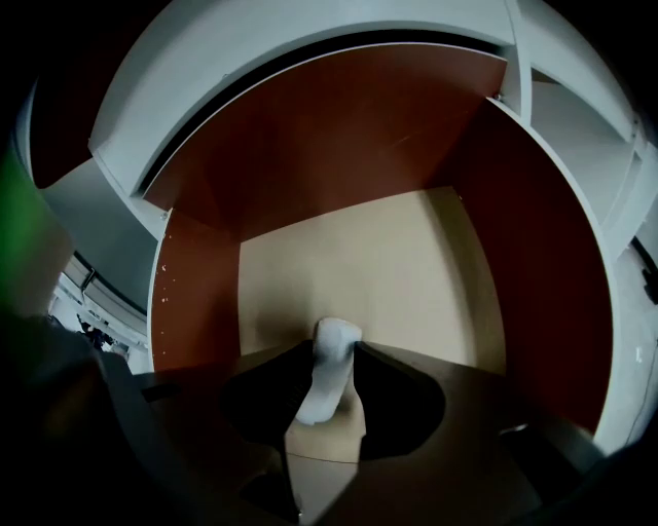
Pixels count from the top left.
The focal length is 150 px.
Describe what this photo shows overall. A wide-angle view looks down into an open drawer with reddish-brown walls and a pale beige bottom, set in white furniture. A gripper's dark fingers are around a whitish, elongated object over the drawer. A blurry green area shows at the left edge, and the corners of the picture are dark.
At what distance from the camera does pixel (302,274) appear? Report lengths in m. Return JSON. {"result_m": 0.184}
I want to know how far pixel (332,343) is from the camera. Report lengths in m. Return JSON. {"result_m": 0.101}
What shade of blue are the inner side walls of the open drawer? They're reddish-brown, not blue.
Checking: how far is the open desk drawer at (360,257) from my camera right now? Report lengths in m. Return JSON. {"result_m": 0.175}
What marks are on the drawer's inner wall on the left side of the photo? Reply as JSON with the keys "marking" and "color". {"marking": "small scattered specks", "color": "white"}
